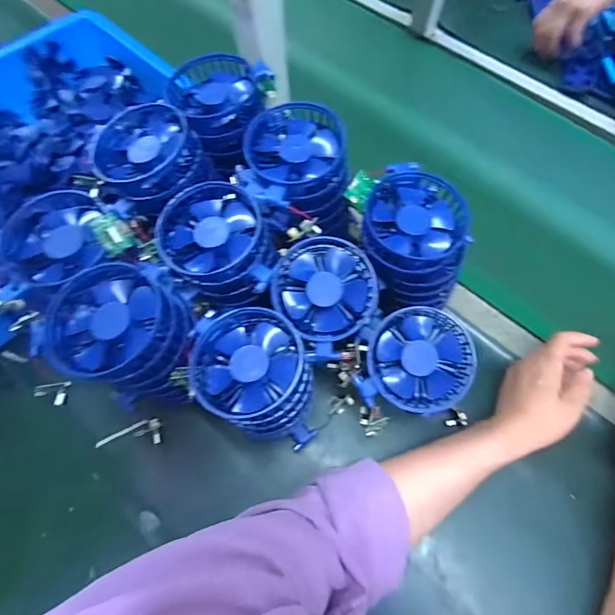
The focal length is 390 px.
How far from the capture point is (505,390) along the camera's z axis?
422mm

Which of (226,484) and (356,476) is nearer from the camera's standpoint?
(356,476)

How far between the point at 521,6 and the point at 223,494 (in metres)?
0.984

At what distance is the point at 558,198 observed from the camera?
0.557 m

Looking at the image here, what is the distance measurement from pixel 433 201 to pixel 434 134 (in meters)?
0.346

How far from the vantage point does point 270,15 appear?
0.380m

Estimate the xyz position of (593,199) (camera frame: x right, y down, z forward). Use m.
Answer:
(0.413, -0.157, 0.544)

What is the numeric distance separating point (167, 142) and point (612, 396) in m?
0.532

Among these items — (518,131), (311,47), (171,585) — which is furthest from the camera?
(311,47)

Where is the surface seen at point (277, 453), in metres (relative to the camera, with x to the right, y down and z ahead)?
(-0.030, 0.152, 0.427)

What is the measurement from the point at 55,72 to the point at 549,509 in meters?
0.885

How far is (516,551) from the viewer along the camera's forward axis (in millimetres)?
390

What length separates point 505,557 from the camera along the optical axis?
389 mm

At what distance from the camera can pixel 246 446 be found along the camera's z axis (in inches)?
16.82

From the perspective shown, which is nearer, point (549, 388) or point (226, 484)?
point (549, 388)

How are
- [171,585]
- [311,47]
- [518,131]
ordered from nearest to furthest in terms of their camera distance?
[171,585] → [518,131] → [311,47]

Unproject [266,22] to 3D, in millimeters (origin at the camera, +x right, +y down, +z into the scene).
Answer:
(-41, -286, 384)

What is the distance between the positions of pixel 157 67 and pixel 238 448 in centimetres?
54.7

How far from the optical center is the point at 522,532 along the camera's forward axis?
0.397 metres

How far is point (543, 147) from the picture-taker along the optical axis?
0.590 meters

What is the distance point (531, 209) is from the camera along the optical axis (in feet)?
1.850

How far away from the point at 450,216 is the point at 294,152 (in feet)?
0.510
